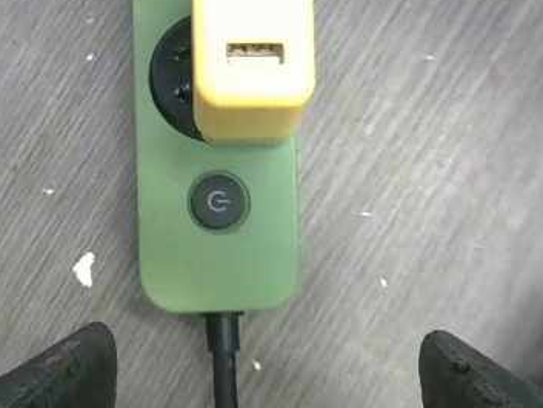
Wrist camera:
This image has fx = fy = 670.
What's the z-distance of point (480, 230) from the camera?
222mm
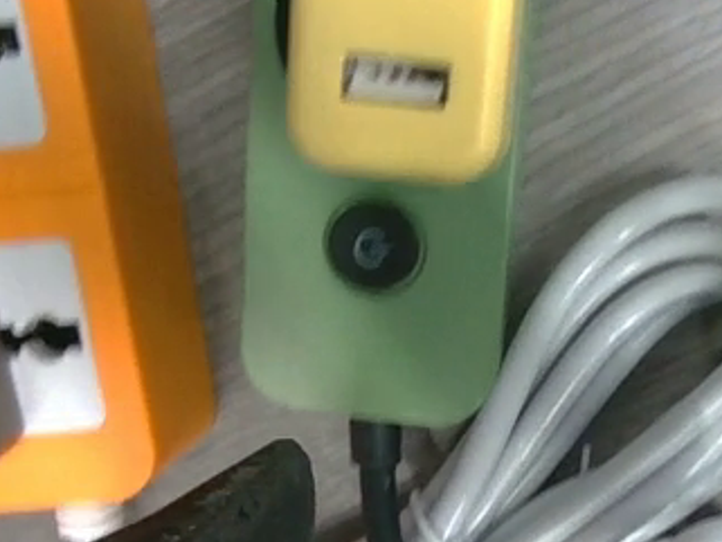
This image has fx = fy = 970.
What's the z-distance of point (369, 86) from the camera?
118mm
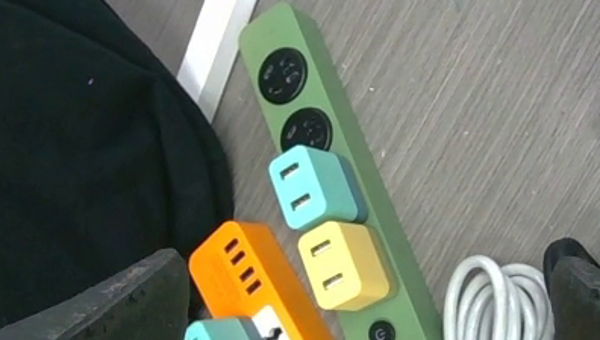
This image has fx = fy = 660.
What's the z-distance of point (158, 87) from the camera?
400mm
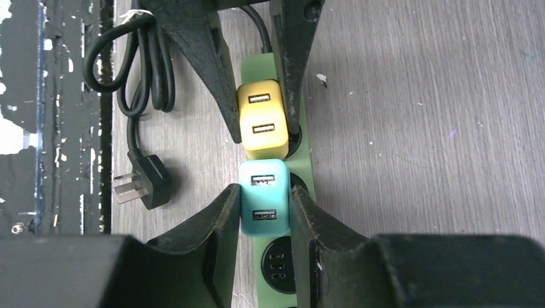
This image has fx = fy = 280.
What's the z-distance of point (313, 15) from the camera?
113mm
